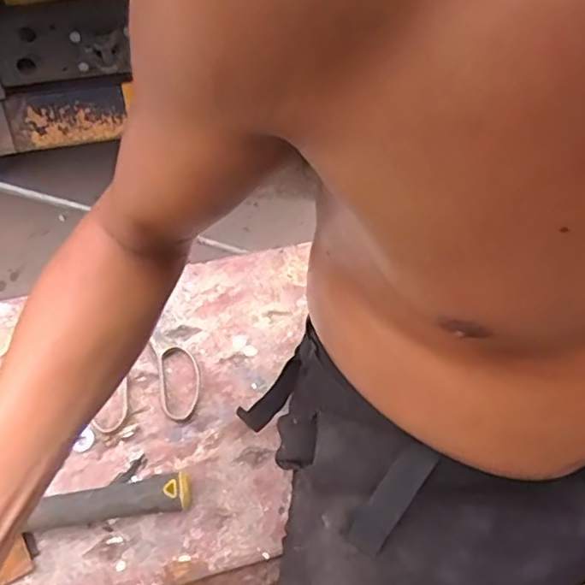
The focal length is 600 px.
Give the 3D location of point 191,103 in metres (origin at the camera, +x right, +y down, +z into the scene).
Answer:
(-0.041, -0.076, 0.241)

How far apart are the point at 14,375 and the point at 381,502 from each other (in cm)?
26.0

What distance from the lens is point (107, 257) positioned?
39.1 centimetres

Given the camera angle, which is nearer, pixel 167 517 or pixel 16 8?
pixel 167 517

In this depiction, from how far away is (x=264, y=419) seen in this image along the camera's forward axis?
0.55 meters

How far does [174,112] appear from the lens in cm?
25.5

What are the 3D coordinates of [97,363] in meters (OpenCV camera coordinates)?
(-0.123, 0.045, 0.380)

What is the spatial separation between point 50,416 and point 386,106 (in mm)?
271

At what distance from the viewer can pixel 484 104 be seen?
0.629 ft

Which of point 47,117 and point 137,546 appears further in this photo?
point 47,117

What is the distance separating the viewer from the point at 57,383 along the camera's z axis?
36.3 cm

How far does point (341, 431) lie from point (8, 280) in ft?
8.18

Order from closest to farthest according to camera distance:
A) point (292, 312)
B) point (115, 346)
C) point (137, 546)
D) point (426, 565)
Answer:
point (115, 346)
point (426, 565)
point (137, 546)
point (292, 312)

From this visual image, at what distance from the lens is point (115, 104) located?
2.05m

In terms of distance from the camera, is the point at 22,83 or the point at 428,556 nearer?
the point at 428,556

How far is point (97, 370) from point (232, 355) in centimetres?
28.6

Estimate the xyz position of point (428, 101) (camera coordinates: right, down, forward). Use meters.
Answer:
(0.045, -0.063, 0.197)

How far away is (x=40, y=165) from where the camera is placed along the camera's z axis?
263.3 centimetres

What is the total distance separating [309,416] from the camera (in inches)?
19.09

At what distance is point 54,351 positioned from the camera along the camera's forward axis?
0.37 metres

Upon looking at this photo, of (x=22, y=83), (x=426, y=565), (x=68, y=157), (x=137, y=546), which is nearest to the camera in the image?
(x=426, y=565)

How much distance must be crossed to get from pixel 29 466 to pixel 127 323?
10.4cm

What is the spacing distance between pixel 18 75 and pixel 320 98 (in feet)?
6.50
